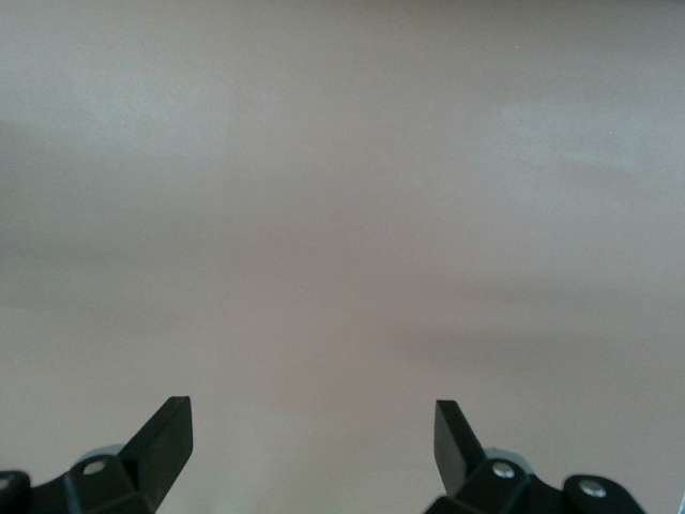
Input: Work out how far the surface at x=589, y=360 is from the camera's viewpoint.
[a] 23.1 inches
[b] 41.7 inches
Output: [a]
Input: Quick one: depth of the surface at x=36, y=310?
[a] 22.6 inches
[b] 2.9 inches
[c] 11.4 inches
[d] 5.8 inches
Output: [a]
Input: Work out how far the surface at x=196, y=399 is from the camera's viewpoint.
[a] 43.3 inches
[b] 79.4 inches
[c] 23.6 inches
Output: [c]
